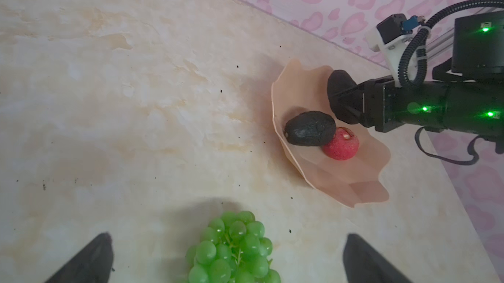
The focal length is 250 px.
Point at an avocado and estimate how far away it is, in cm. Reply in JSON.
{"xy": [310, 128], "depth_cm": 38.6}
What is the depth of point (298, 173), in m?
0.402
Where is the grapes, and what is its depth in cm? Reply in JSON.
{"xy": [226, 271], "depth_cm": 21.2}
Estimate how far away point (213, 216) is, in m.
0.303
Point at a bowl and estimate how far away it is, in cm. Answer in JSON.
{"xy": [362, 189], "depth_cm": 38.8}
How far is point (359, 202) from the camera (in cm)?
35.7
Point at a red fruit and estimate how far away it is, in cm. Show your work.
Location: (341, 143)
Edges: (332, 158), (352, 133)
Apparent size = √((352 - 332)² + (158 - 133)²) = 32 px
True size ≈ 5.3 cm
Distance = focal length · true size / apparent size = 250 · 5.3 / 32 = 41.4 cm
